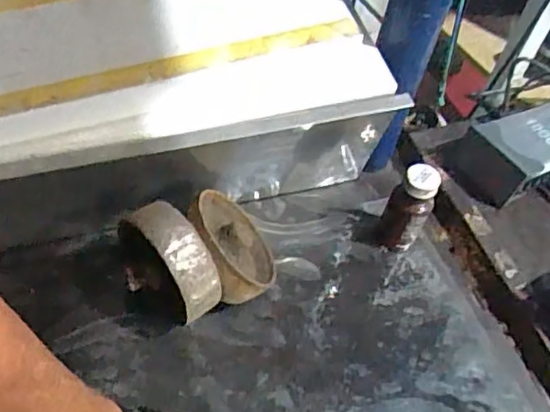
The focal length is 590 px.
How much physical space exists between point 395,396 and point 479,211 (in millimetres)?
205

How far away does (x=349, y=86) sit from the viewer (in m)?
0.48

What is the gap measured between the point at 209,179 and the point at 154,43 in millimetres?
128

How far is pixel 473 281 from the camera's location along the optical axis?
0.56 metres

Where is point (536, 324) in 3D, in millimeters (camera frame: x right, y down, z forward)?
(221, 102, 529)

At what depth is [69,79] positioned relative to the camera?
419 millimetres

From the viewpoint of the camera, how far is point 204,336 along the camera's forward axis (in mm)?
489

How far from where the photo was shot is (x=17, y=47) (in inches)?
16.88

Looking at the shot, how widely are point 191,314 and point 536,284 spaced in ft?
1.03

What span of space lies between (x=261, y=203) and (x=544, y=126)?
289mm

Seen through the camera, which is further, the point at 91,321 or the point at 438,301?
the point at 438,301

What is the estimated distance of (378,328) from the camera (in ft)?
1.69

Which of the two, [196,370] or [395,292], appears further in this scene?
[395,292]

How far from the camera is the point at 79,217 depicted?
521mm

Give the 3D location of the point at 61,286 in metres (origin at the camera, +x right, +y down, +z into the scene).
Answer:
(-0.191, 0.072, 0.505)

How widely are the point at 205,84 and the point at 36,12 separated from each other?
147mm

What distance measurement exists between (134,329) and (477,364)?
28.7 centimetres

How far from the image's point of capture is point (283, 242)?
1.839 feet

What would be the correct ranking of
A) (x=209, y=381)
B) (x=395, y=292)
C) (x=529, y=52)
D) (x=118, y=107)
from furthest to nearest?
1. (x=529, y=52)
2. (x=395, y=292)
3. (x=209, y=381)
4. (x=118, y=107)

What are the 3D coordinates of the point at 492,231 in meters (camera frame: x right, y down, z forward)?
(0.198, 0.024, 0.571)

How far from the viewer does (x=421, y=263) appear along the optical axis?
21.88 inches

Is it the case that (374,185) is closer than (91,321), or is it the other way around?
(91,321)

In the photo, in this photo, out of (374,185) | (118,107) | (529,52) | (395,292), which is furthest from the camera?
(529,52)
